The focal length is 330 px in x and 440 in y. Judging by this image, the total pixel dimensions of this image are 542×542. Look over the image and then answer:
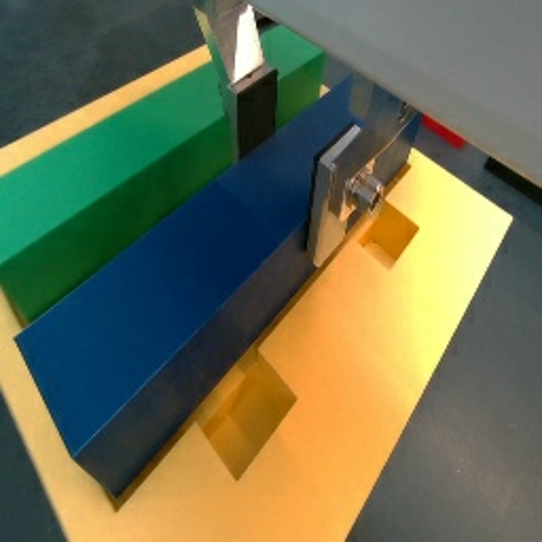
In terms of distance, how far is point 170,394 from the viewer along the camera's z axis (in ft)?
0.350

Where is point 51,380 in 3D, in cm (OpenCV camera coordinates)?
(-5.9, 2.2, 9.2)

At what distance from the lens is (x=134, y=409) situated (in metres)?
0.094

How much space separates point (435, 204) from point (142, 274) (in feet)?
0.531

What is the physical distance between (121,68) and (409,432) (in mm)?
325

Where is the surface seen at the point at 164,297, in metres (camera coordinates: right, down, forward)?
(-0.032, 0.006, 0.106)

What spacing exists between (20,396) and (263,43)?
193 mm

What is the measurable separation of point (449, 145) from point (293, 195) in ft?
0.828

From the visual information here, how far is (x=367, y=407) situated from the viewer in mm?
131

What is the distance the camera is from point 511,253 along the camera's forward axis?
0.249m

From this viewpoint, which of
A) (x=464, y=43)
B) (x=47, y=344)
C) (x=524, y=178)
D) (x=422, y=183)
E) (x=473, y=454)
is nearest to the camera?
(x=464, y=43)

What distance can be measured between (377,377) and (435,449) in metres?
0.071

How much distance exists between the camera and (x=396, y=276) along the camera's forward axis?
0.162m

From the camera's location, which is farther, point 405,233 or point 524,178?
point 524,178

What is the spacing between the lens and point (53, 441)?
11.9 cm

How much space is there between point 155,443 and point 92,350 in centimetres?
3.7

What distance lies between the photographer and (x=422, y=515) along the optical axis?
0.529 feet

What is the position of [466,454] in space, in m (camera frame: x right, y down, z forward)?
(0.109, 0.073, 0.176)

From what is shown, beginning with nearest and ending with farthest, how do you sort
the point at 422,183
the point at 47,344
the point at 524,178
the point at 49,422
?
1. the point at 47,344
2. the point at 49,422
3. the point at 422,183
4. the point at 524,178

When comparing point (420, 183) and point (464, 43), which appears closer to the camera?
point (464, 43)

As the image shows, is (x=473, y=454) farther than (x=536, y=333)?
No

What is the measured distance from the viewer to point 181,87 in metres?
0.180

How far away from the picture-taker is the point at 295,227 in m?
0.122
